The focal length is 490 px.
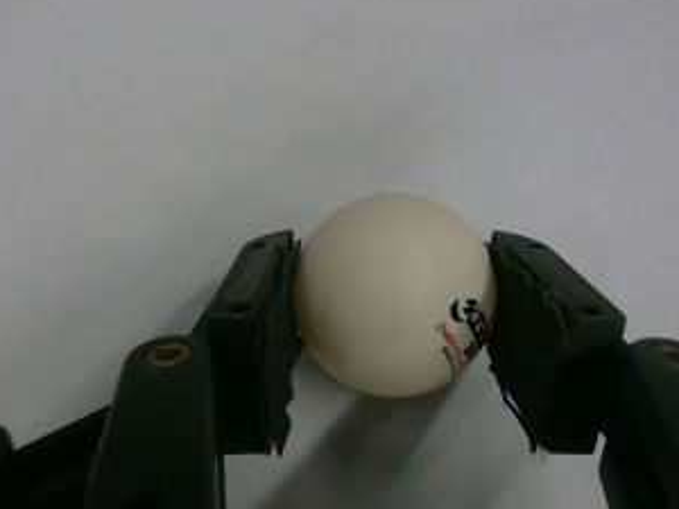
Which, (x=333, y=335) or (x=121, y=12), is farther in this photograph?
(x=121, y=12)

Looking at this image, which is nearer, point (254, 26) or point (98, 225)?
point (98, 225)

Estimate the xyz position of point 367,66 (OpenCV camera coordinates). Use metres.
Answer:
(0.009, -0.057, 0.149)

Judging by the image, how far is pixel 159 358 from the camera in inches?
2.71

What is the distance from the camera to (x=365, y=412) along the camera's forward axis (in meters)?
0.109

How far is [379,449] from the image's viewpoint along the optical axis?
0.106 m

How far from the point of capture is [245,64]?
5.81 inches

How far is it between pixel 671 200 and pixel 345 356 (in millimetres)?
112

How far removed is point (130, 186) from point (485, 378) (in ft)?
0.334

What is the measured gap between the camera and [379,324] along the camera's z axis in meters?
0.071

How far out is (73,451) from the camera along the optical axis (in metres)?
0.066

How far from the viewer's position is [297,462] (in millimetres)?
105

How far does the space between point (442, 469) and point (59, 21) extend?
0.548 feet

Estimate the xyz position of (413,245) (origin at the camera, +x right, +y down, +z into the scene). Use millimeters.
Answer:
(11, -1, 74)

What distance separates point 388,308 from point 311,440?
0.164ft

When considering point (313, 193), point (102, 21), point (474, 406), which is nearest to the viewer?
point (474, 406)

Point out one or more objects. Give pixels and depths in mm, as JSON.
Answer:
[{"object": "white ping-pong ball", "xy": [392, 295], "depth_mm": 71}]

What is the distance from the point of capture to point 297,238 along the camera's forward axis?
0.412ft
